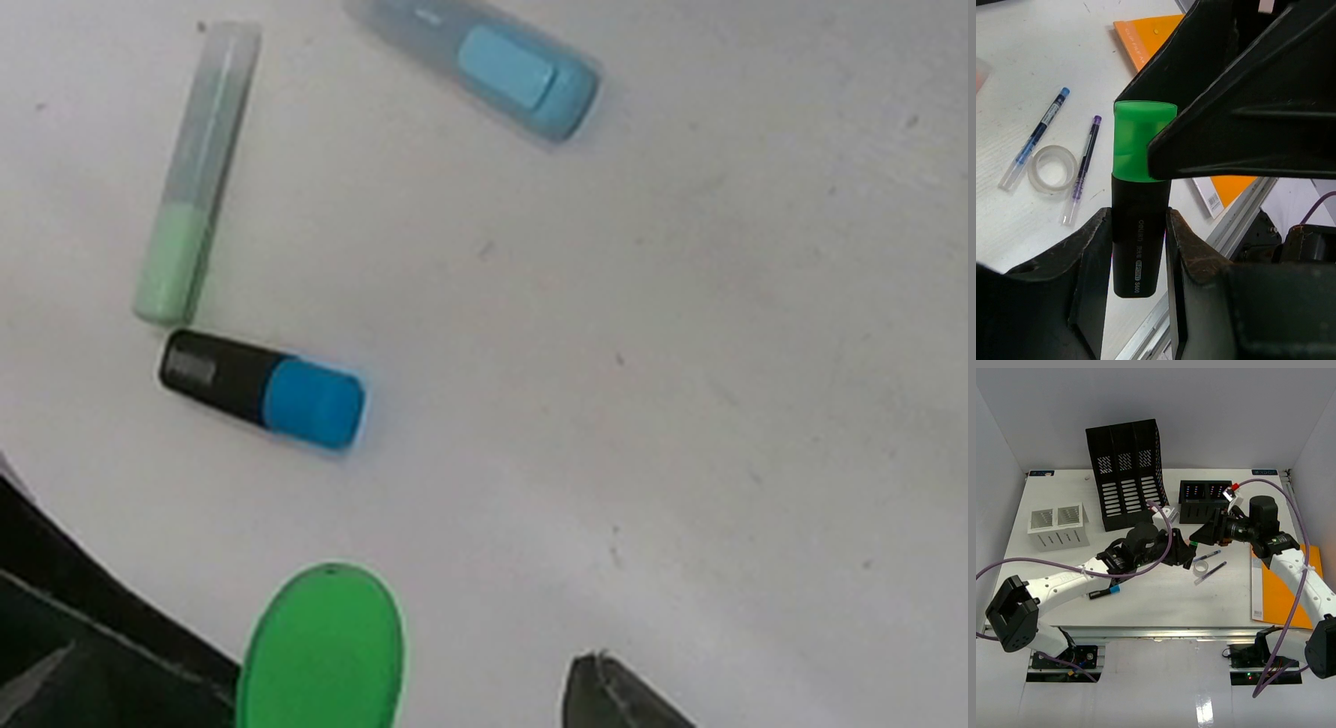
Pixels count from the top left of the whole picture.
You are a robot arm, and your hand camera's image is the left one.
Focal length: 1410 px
> how far is it the green cap near [313, 704] to the spot at pixel [267, 342]
Roughly 39.1cm.
> does the spot at pixel [267, 342] sit further than 70cm away from the lens
No.
> depth check: the green cap near [313, 704] beyond the spot at pixel [113, 399]?
No.
